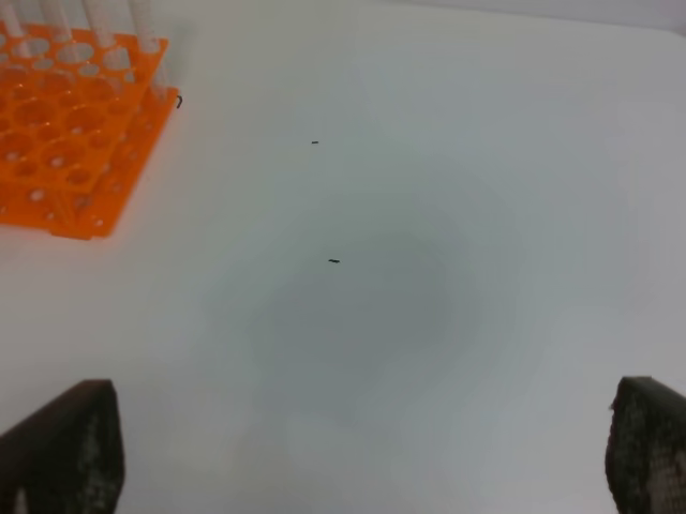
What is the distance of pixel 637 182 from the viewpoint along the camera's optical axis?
20.31 inches

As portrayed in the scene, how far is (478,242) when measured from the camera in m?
0.47

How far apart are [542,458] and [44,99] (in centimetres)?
41.2

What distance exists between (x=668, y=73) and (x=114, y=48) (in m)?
0.48

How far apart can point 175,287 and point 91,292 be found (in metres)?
0.06

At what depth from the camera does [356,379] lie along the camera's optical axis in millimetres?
403

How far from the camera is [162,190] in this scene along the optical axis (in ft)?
1.65

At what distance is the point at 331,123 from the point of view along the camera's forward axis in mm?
553

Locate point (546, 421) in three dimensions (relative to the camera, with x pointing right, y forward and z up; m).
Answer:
(0.119, 0.390, -0.097)

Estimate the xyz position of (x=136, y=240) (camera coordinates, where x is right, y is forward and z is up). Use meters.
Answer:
(-0.149, 0.469, 0.013)

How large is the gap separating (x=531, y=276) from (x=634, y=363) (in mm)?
85

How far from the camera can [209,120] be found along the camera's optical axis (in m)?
0.55

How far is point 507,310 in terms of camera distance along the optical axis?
1.437 ft

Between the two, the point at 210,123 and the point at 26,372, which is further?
the point at 210,123

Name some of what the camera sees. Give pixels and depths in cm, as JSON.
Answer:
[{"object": "bare white table", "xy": [429, 214], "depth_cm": 49.1}, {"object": "rack", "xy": [64, 140], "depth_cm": 46.1}]

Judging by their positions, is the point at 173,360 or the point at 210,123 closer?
the point at 173,360

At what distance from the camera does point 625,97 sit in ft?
1.91

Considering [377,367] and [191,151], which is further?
[191,151]
